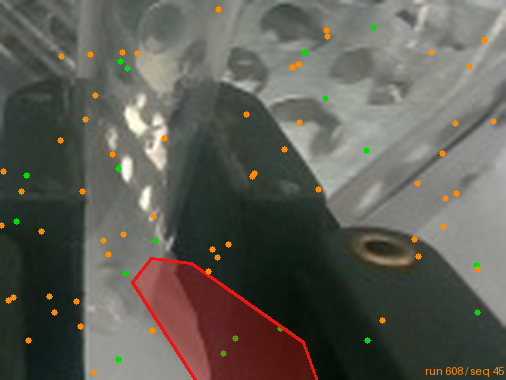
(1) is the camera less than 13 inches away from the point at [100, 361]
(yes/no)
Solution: yes
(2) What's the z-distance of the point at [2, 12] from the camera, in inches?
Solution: I'd say 9.2 inches.
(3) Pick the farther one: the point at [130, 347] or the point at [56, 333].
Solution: It would be the point at [130, 347].
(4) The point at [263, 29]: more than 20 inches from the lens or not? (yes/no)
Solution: no
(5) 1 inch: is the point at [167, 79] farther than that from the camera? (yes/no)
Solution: yes
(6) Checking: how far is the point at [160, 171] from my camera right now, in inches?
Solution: I'd say 3.4 inches.
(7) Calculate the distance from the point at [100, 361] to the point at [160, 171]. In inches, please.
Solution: roughly 5.7 inches
